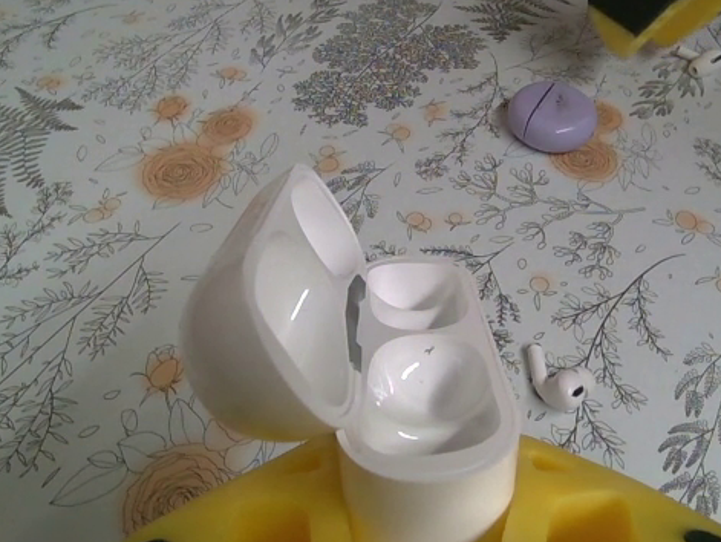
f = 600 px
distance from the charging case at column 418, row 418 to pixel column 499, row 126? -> 11.6 in
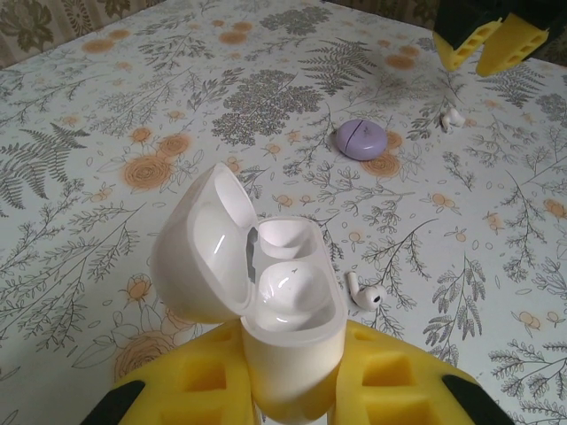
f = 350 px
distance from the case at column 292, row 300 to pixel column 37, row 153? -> 13.9 in
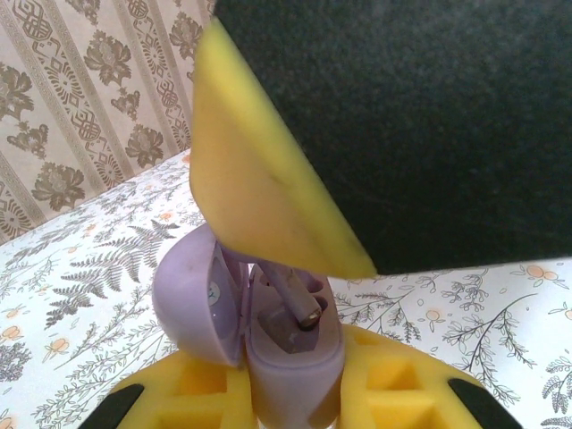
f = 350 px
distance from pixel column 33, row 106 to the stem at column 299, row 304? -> 20.6 in
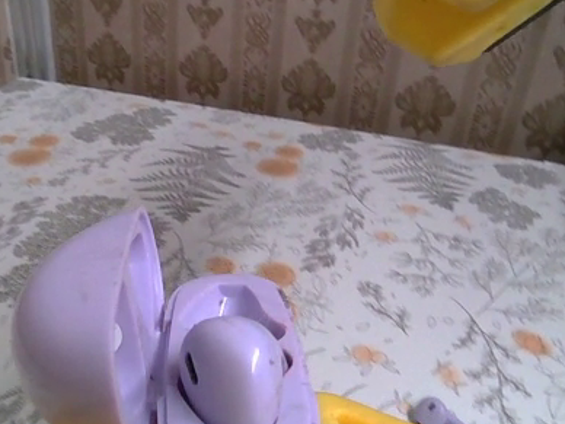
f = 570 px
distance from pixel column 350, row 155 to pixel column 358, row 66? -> 5.7 in
